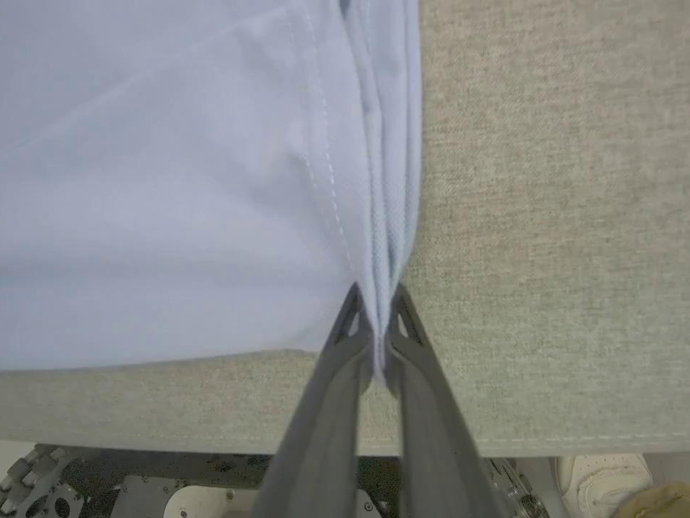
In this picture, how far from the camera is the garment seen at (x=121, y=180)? about 5.1 inches
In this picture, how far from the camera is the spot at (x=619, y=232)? about 3.8 inches
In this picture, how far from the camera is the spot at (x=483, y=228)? about 4.1 inches
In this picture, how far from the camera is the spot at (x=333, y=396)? about 2.6 inches
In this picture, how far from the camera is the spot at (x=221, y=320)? about 5.4 inches
